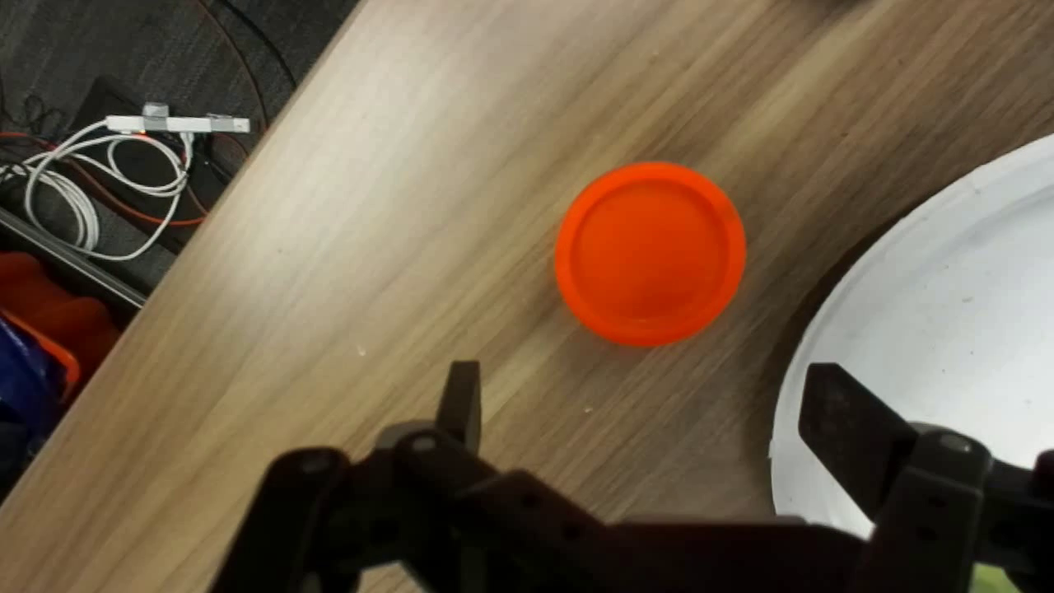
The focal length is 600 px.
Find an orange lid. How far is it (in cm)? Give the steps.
Position in the image: (649, 241)
Endpoints: (556, 254), (745, 254)
Apparent size = 745 - 556 = 189 px
True size ≈ 5.1 cm
Distance = focal length × true size / apparent size = 600 × 5.1 / 189 = 16.2 cm
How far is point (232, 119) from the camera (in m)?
1.231
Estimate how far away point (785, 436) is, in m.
0.214
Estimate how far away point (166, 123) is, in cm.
123.8
